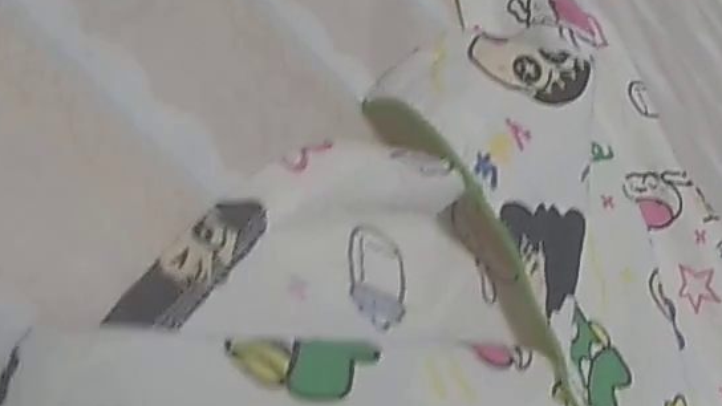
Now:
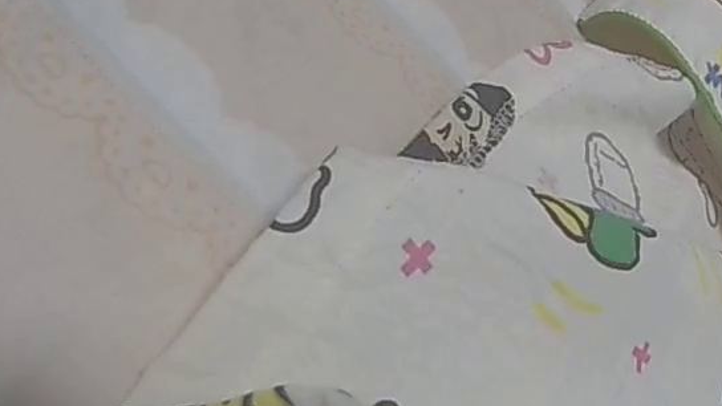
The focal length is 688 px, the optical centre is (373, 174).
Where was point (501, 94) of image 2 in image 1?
[250, 208]
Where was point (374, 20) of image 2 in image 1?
[120, 145]
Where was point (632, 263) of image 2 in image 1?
[343, 392]
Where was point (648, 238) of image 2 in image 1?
[367, 362]
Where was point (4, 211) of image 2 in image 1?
out of view
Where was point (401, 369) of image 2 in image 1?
out of view
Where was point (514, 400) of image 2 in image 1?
out of view
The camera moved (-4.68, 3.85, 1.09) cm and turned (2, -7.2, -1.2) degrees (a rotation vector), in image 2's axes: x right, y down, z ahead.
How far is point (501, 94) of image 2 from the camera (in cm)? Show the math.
Match in image 1: (250, 208)
Lens distortion: small
Corrected for the turn = (250, 208) rotated by (-2, 7.2, 1.2) degrees = (337, 230)
Parallax in x = 337 - 501 = -164 px
Pixels from centre = 337 - 373 = -36 px
Depth = (focal length * move right - pixels from centre * move ahead) / parallax = (688 * (-4.68) - (-36) * 1.09) / (-164) = (-3219.84 - (-39.24)) / (-164) = -3180.6 / (-164) = 19.4 cm
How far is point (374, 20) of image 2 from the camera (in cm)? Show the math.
Match in image 1: (120, 145)
Lens distortion: too large to triangulate
Depth ~ 18.1 cm
